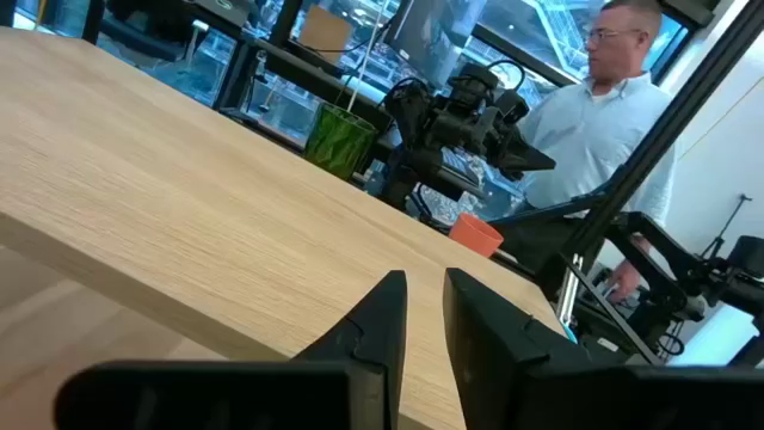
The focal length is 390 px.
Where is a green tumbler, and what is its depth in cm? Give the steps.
Position in the image: (340, 137)
Endpoints: (313, 129), (365, 155)
Span in pixels = √((365 - 313)² + (155 - 129)²) = 58 px
Real span ≈ 9.2 cm
Depth = focal length × real span / span in pixels = 390 × 9.2 / 58 = 61.9 cm
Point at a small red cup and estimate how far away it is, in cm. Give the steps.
Position in the image: (473, 233)
Endpoints: (455, 223), (498, 246)
Span in pixels = √((498 - 455)² + (246 - 223)²) = 49 px
Real span ≈ 7.3 cm
Depth = focal length × real span / span in pixels = 390 × 7.3 / 49 = 58.1 cm
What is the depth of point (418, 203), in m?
0.776
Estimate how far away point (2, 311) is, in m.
0.233
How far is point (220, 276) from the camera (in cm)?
13.6
